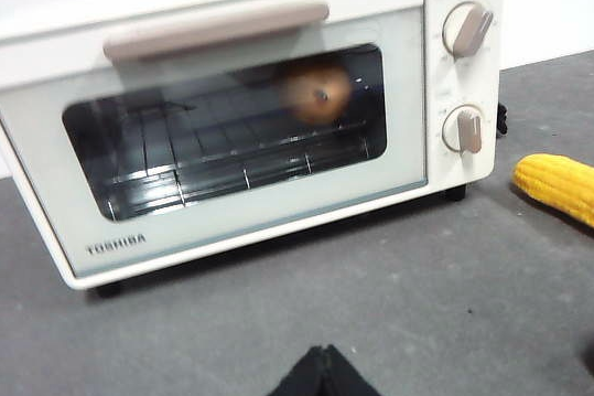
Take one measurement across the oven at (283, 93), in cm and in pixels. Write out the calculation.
Actual size ~ 35.3 cm
Endpoints: (7, 163), (500, 40)
Apparent size = sqrt((500 - 7)**2 + (163 - 40)**2) = 508 px
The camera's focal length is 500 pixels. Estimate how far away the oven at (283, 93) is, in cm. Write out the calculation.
Depth = focal length * actual size / apparent size = 500 * 35.3 / 508 = 34.7 cm
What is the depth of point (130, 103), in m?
0.326
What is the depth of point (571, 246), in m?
0.385
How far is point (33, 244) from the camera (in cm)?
50.0
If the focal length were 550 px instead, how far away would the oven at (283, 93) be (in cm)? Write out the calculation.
Depth = focal length * actual size / apparent size = 550 * 35.3 / 508 = 38.2 cm
